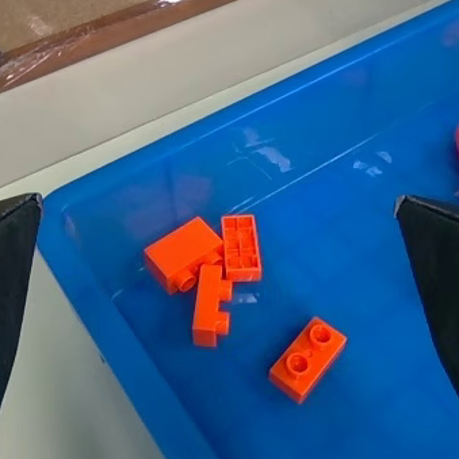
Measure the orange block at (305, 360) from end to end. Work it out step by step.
Physical size ~ 2.9 cm
Endpoints: (282, 391), (331, 327)
Apparent size = sqrt((331 - 282)**2 + (391 - 327)**2) = 81 px
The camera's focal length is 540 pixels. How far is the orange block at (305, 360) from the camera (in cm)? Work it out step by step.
Distance from the camera = focal length * physical size / apparent size = 540 * 2.9 / 81 = 19.3 cm
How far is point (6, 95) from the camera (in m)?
0.327
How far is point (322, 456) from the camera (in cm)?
17.8
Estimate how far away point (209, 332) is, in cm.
20.1
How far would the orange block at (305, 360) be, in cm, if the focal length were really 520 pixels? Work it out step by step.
Distance from the camera = focal length * physical size / apparent size = 520 * 2.9 / 81 = 18.6 cm
